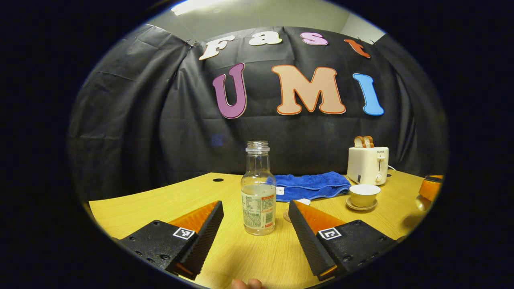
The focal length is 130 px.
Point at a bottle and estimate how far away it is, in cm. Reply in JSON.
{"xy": [258, 190], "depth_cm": 18.9}
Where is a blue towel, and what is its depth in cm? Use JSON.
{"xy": [311, 185], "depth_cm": 39.5}
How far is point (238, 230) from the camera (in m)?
0.212
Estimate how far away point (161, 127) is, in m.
0.773
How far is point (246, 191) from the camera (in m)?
0.196
